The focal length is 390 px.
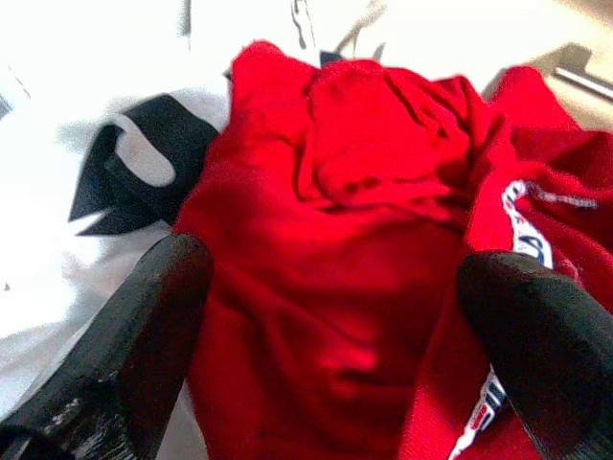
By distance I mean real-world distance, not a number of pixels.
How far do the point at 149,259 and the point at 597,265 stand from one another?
0.416 ft

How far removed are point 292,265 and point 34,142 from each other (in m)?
0.116

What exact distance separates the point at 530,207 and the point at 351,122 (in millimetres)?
73

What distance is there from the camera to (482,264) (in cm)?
8.9

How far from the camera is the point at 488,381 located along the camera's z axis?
0.286ft

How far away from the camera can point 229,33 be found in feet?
0.648

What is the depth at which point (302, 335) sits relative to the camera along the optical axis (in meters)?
0.098

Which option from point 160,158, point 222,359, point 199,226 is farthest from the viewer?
point 160,158

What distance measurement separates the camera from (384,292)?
0.358 feet

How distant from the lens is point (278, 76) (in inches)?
6.61

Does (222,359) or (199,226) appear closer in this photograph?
(222,359)

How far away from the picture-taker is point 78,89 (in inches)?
6.82

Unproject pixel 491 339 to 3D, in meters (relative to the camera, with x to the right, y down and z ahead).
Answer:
(0.040, 0.025, 0.084)

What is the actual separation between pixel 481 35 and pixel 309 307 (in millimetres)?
218

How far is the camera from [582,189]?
0.141 metres

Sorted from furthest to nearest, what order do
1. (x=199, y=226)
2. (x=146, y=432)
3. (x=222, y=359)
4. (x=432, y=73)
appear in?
1. (x=432, y=73)
2. (x=199, y=226)
3. (x=222, y=359)
4. (x=146, y=432)

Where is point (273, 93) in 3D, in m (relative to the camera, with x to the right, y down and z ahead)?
(-0.013, -0.054, 0.160)

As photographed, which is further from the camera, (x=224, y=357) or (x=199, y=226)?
(x=199, y=226)

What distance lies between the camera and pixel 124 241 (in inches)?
5.33

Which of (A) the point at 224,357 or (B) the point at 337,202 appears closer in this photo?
(A) the point at 224,357

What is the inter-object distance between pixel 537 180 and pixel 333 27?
131 millimetres

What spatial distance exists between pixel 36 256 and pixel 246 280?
85 mm

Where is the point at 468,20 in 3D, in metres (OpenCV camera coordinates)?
(0.101, -0.126, 0.239)
